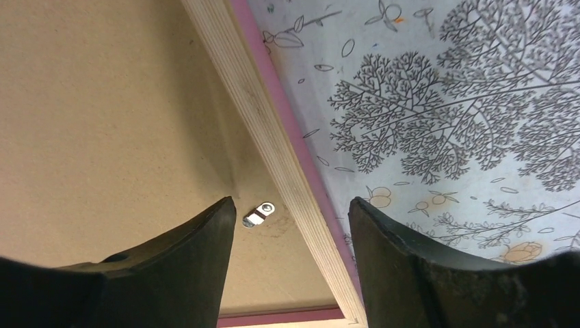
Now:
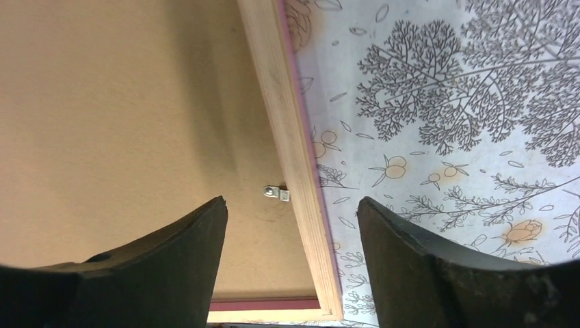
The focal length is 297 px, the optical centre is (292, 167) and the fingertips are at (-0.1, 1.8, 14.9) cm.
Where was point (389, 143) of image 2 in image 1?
[370, 175]
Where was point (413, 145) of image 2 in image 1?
[396, 176]
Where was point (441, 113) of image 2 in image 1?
[423, 144]
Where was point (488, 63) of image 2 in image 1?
[471, 92]
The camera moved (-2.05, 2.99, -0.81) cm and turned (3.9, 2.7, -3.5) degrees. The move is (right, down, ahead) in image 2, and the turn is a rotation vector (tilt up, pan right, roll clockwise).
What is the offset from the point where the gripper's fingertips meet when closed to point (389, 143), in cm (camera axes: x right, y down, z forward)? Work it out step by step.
Same point in image 1: (370, 175)
Lens distortion: small
Without the rotation = (370, 175) rotated by (-3.9, -2.7, 3.5) degrees = (354, 199)
Shift in y = 199 - 143 = 56 px
Pixels from centre = 199 - 167 = 32 px
Depth = (focal length * move down - pixels from centre * move ahead) / shift = (297 * 2.99 - 32 * (-0.81)) / 56 = (888.03 - (-25.92)) / 56 = 913.95 / 56 = 16.3 cm
Right of the camera = (x - centre x) * depth / focal length = (389 - 292) * 16.3 / 297 = 5.3 cm
Down from the camera = (y - centre y) * depth / focal length = (143 - 167) * 16.3 / 297 = -1.3 cm
Offset = (right, down, depth) - fingertips = (5.3, -1.3, 16.3) - (-0.1, 1.8, 14.9) = (5.4, -3.1, 1.4) cm
Between the fingers? no
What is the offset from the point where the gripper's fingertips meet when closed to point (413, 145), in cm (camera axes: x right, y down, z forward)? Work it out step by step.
Same point in image 1: (396, 176)
Lens distortion: small
Without the rotation = (396, 176) rotated by (-3.9, -2.7, 3.5) degrees = (380, 202)
Shift in y = 202 - 145 = 57 px
Pixels from centre = 202 - 167 = 35 px
Depth = (focal length * move down - pixels from centre * move ahead) / shift = (297 * 2.99 - 35 * (-0.81)) / 57 = (888.03 - (-28.35)) / 57 = 916.38 / 57 = 16.1 cm
Right of the camera = (x - centre x) * depth / focal length = (413 - 292) * 16.1 / 297 = 6.6 cm
Down from the camera = (y - centre y) * depth / focal length = (145 - 167) * 16.1 / 297 = -1.2 cm
Offset = (right, down, depth) - fingertips = (6.6, -1.2, 16.1) - (-0.1, 1.8, 14.9) = (6.7, -3.0, 1.2) cm
Between the fingers? no
